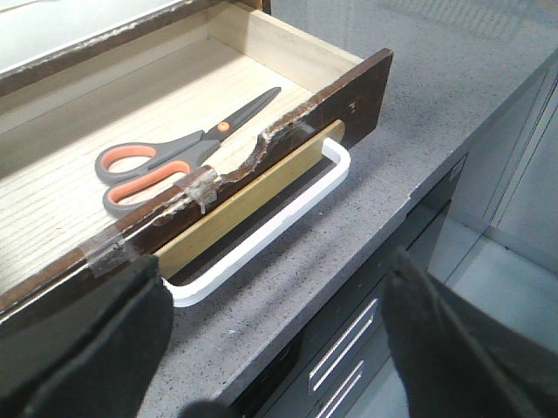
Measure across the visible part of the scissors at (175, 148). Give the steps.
Real size ≈ 17.1 cm
Endpoints: (109, 184), (278, 93)
Apparent size = √((278 - 109)² + (184 - 93)²) = 192 px
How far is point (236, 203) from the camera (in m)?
0.266
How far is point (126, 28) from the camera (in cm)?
32.3
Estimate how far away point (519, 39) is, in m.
0.675
